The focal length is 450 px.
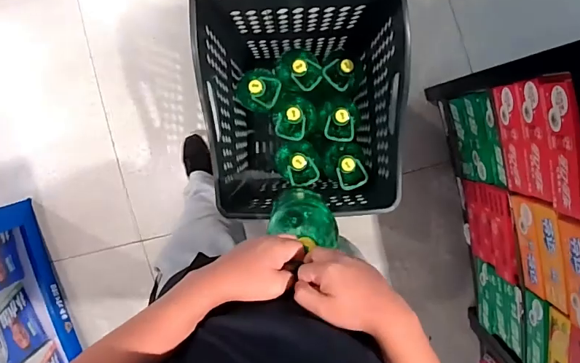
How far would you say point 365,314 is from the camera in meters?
0.432

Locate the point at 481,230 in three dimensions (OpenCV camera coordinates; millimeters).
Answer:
(538, 132, 1163)

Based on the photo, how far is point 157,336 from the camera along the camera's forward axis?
42.2 cm

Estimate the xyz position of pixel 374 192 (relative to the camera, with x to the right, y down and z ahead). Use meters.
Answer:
(0.188, 0.024, 0.974)

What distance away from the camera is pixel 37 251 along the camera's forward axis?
1348 mm

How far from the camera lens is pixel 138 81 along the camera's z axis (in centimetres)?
135.4

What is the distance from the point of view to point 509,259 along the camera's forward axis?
98.2cm

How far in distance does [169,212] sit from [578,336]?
1.182 m

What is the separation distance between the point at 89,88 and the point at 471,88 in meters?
1.159

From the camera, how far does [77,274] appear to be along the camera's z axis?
1.399m

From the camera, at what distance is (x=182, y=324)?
43.6 centimetres

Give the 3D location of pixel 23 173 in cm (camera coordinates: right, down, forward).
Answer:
(-92.7, -2.9, 136.2)

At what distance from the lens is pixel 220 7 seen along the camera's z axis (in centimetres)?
81.6

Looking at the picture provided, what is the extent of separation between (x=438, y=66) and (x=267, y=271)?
112.7cm

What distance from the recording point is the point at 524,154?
814 millimetres
